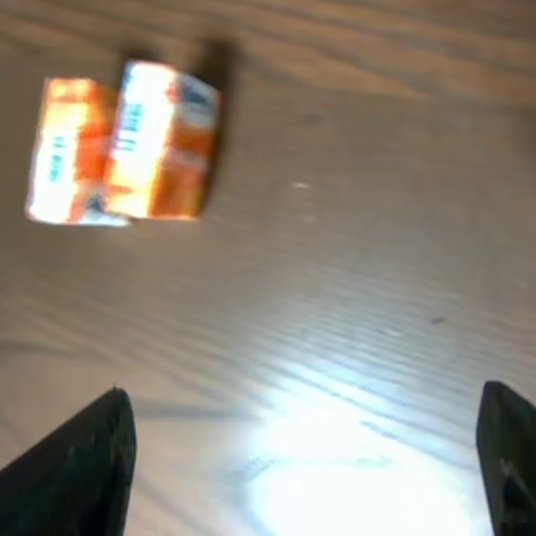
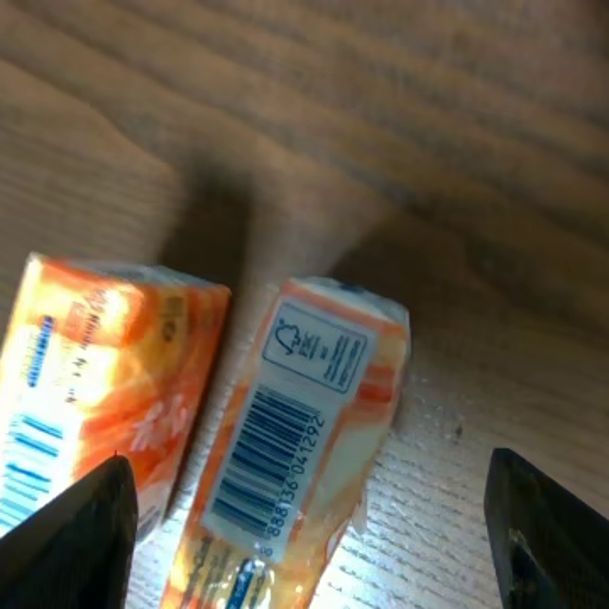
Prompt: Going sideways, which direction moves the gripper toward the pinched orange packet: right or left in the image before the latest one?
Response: left

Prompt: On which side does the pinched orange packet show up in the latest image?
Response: left

